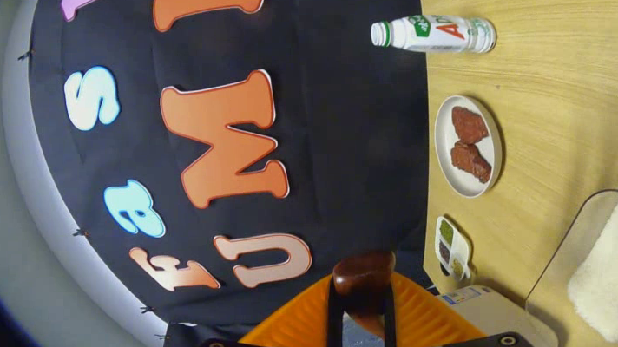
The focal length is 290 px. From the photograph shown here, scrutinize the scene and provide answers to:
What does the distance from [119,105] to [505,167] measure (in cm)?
97.6

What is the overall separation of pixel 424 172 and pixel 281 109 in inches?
18.97

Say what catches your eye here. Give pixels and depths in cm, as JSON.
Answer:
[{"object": "white bottle", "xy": [433, 34], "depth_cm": 31.6}, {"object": "cooker", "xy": [489, 310], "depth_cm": 34.1}, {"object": "small dish", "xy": [452, 246], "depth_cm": 62.2}, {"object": "plate", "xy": [468, 145], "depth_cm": 47.6}, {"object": "wooden spoon", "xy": [364, 272], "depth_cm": 11.6}]

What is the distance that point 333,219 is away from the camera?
88.1 centimetres

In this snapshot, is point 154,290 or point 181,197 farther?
point 154,290

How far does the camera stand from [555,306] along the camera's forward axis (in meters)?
0.27

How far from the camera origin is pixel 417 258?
1.03 m

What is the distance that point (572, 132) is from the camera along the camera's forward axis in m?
0.22

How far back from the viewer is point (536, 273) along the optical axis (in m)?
0.33

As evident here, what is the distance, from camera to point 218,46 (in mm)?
621

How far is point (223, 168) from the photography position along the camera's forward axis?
772 millimetres

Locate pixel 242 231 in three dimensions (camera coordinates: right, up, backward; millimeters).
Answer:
(-221, -214, -883)

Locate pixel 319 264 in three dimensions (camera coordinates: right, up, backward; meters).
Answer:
(0.030, -0.378, -0.981)

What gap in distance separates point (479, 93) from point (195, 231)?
0.92 metres

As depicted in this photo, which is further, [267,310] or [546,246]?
[267,310]

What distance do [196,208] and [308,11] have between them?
71.7cm

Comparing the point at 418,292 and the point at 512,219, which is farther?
the point at 512,219

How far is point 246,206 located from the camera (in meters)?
0.84
